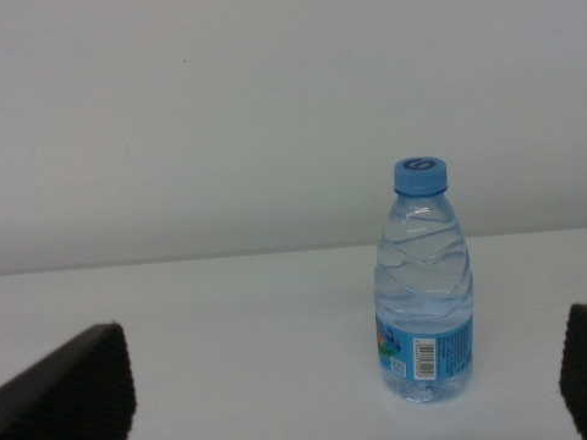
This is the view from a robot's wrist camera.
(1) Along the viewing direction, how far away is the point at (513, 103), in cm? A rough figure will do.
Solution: about 58 cm
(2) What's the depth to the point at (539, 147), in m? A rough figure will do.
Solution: about 0.60 m
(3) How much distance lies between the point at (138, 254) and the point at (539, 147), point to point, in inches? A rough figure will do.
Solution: about 19 in
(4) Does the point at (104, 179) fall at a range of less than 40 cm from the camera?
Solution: nope
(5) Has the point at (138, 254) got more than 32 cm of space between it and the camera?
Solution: yep
